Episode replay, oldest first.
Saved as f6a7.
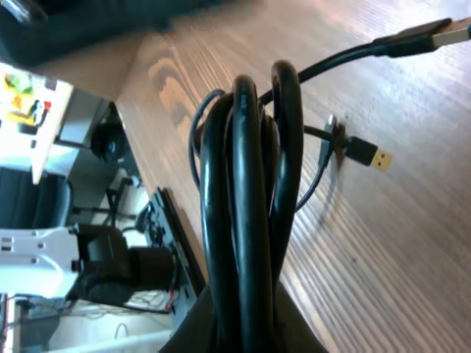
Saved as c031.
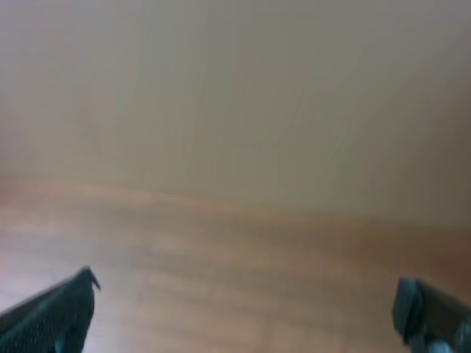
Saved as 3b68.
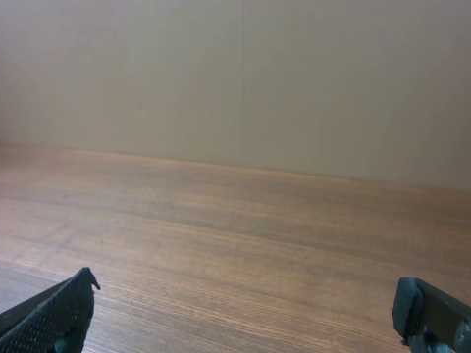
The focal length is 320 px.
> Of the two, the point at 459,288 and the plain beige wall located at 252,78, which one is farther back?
The plain beige wall located at 252,78
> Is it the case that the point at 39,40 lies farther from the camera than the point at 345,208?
Yep
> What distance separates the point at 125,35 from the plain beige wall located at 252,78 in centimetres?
About 27.8 cm
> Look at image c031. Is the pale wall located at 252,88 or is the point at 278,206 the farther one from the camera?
The point at 278,206
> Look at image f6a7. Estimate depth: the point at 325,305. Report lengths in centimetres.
About 29.8 cm
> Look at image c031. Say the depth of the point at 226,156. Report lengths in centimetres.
About 67.7 cm
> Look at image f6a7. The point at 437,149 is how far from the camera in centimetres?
About 24.5 cm
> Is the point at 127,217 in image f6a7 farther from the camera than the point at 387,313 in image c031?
Yep
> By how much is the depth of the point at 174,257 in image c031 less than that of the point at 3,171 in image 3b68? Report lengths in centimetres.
11.2 cm
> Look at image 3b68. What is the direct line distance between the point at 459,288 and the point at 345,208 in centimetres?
About 19.4 cm
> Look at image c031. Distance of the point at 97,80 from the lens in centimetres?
About 66.6 cm
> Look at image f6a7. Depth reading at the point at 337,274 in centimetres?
About 29.5 cm
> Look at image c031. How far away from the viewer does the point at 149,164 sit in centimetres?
About 74.0 cm
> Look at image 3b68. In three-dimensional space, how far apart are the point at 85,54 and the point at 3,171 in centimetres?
About 30.5 cm
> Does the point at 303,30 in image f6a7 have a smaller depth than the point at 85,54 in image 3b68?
Yep
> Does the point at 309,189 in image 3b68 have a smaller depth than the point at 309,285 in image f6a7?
Nope
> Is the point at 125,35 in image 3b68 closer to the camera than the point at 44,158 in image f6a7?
Yep
